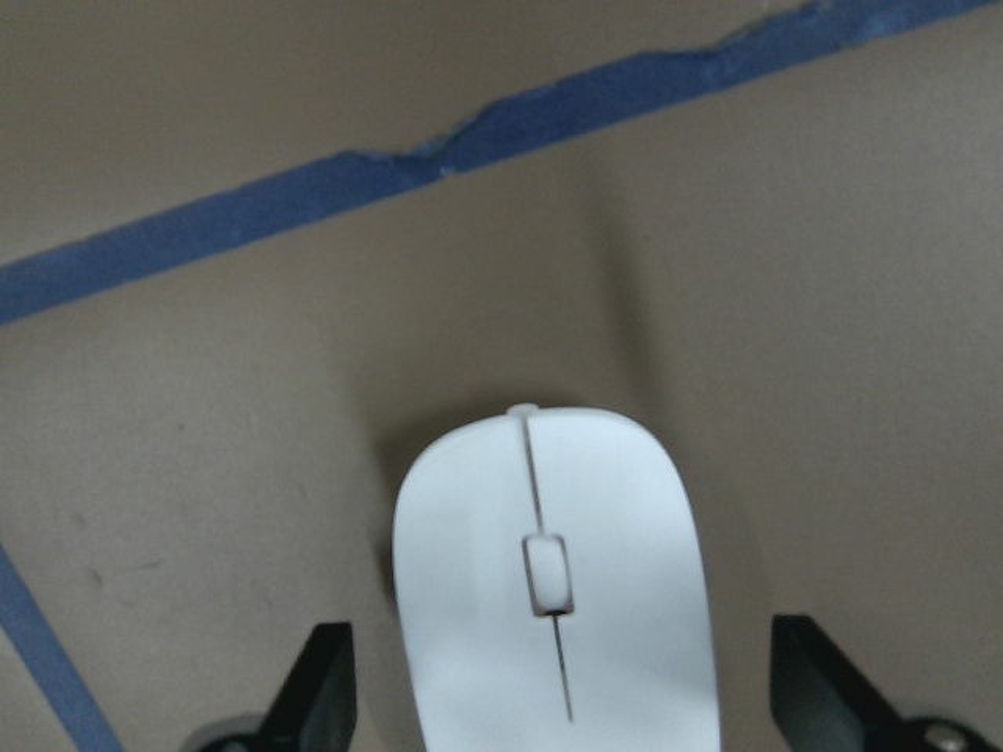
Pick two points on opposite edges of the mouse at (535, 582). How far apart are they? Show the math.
Real size ≈ 5.7 cm
Edges: (395, 592), (703, 572)
Size in the image = sqrt((703 - 395)^2 + (592 - 572)^2) = 309 px
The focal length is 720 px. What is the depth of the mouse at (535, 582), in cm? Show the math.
Depth = focal length * real size / size in the image = 720 * 5.7 / 309 = 13.3 cm
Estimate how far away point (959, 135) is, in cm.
13.0
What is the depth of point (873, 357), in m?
0.143
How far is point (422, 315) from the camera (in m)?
0.138
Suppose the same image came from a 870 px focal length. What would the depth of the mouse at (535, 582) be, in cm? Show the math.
Depth = focal length * real size / size in the image = 870 * 5.7 / 309 = 16.0 cm
